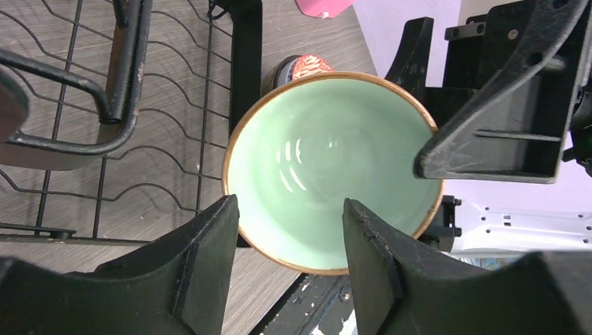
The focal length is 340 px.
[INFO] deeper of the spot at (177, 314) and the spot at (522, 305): The spot at (177, 314)
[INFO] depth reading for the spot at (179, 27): 36.7 cm
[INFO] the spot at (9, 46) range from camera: 25.2 cm
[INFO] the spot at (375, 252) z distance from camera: 8.8 cm
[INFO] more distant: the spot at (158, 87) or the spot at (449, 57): The spot at (158, 87)
